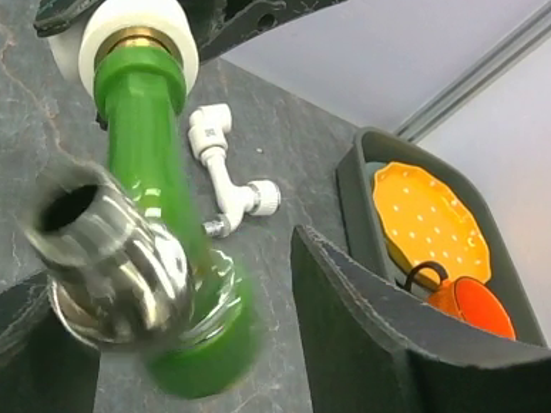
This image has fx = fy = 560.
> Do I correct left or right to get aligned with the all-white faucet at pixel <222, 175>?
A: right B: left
A
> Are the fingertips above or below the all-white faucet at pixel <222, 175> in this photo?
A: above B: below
B
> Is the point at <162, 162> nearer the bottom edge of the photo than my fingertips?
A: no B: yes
A
